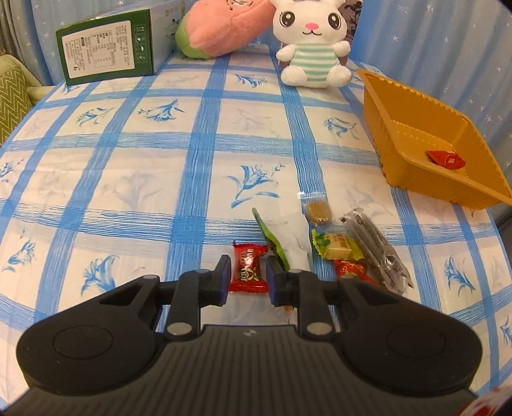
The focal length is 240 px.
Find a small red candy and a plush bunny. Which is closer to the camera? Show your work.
Small red candy: pixel (248, 279), depth ≈ 16.7 cm
Plush bunny: pixel (312, 29), depth ≈ 28.9 cm
Depths: 16.7 < 28.9
Closer to the camera: small red candy
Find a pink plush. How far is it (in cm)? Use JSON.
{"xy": [217, 26], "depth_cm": 33.1}
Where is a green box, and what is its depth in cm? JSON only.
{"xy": [130, 41], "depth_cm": 29.6}
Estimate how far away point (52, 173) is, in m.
0.214
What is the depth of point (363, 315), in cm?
6.2
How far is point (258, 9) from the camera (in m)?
0.335
